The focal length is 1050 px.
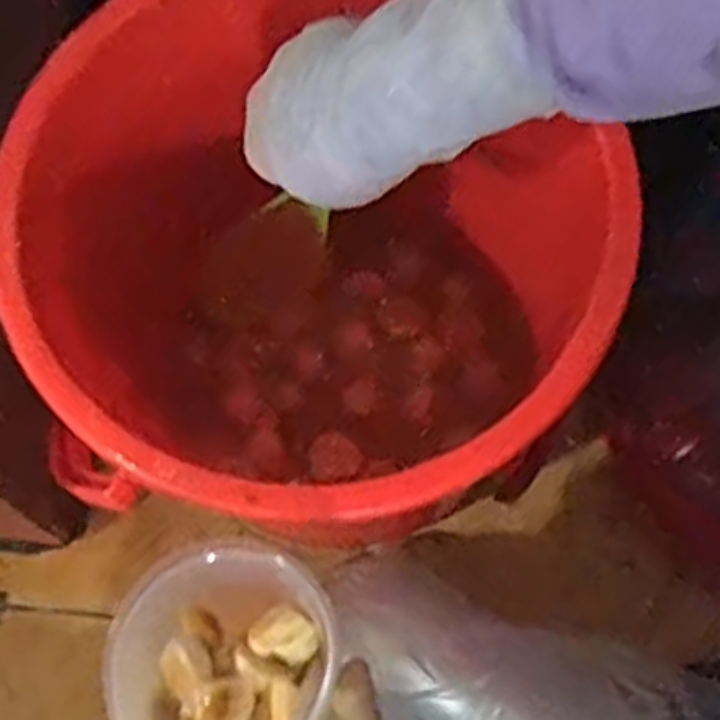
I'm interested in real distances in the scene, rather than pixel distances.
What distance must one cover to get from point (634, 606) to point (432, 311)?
221 millimetres

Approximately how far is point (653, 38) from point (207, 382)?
0.39 m

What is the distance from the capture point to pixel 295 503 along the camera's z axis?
1.344ft

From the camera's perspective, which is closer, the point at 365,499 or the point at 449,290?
the point at 365,499

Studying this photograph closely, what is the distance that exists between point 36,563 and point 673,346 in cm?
42.7

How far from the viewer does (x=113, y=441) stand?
422 mm

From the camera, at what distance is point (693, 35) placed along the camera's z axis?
0.34 m

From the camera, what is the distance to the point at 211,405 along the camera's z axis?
2.147 ft

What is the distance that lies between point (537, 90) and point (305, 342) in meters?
0.33

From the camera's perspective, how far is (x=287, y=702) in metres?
0.38

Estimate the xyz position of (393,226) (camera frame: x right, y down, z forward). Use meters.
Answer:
(0.021, -0.084, 0.664)

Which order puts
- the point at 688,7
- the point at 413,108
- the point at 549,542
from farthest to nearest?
the point at 549,542 > the point at 413,108 > the point at 688,7

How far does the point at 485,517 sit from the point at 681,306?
18.1 centimetres

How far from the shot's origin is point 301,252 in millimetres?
668

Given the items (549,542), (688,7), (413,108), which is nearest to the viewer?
(688,7)

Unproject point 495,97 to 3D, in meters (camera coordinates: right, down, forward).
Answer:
(0.047, -0.091, 0.369)

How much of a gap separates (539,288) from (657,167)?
103 mm

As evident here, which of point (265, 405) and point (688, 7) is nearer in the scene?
point (688, 7)

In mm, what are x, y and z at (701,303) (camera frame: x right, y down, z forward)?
(213, -35, 655)

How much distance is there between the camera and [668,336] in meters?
0.66

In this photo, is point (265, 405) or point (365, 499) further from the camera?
point (265, 405)

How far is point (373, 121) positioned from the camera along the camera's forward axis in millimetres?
391

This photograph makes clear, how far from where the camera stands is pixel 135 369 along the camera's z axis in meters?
0.64
